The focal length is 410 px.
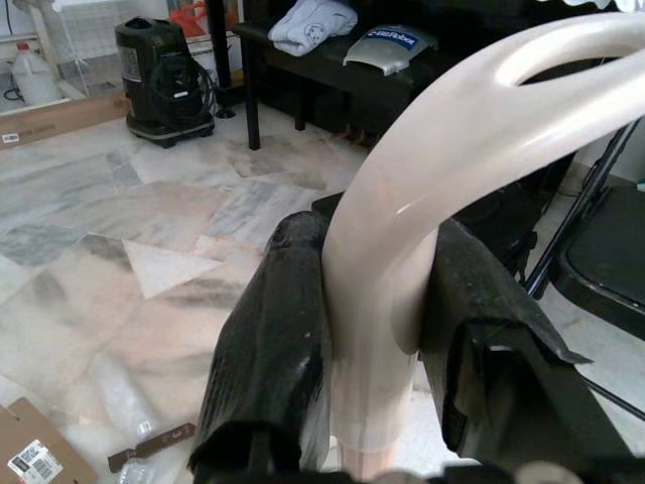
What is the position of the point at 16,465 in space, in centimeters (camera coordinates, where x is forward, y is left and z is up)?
(68.9, 51.6, -38.4)

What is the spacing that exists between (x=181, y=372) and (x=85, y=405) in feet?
0.612

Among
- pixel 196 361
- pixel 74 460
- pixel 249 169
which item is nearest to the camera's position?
pixel 74 460

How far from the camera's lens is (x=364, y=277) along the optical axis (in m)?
0.064

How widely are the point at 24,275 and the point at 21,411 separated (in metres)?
0.482

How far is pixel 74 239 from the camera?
115.3 centimetres

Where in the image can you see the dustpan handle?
(443, 202)

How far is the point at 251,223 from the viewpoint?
1.243 meters

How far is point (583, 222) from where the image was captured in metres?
0.710

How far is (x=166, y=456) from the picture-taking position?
728 millimetres

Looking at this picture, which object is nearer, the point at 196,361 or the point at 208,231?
the point at 196,361

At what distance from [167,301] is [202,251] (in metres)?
0.190

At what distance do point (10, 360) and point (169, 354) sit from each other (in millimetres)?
329

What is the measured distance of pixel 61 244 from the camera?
1.137m

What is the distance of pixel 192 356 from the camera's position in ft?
2.918

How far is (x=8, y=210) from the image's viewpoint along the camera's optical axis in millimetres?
1242

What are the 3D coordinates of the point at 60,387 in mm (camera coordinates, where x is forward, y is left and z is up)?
(824, 532, -306)

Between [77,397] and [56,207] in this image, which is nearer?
[77,397]
